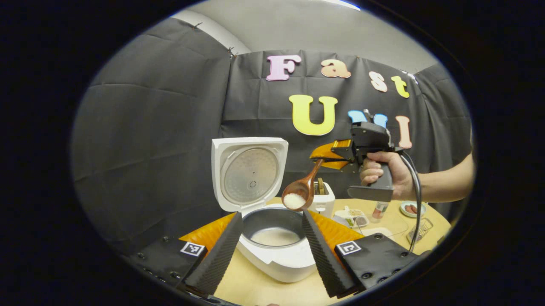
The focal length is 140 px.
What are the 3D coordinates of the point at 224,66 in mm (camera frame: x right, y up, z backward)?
(-405, 837, -860)

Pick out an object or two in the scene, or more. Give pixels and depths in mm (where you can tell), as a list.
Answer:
- wooden spoon (298, 196)
- wire holder (419, 231)
- bottle (379, 210): 450 mm
- white rice cooker (276, 254): 245 mm
- plate (410, 208)

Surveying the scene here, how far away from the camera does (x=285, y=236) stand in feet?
1.33

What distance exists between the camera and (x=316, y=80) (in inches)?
34.72

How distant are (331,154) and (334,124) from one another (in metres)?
0.75

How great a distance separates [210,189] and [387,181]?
0.94 m

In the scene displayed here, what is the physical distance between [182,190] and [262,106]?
83.6 centimetres

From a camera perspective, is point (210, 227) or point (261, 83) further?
point (261, 83)

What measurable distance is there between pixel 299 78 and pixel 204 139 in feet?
2.85

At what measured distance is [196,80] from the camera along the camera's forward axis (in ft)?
2.14

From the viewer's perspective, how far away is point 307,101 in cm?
89.2

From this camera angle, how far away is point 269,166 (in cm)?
44.4

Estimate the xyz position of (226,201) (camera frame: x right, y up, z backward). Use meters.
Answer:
(-0.132, -0.150, -0.348)

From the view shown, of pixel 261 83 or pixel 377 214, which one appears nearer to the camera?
pixel 377 214

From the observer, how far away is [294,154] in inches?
36.70

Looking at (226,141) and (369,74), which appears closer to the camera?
(226,141)

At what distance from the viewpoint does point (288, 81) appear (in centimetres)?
91.3

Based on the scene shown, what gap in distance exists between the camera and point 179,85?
21.59 inches
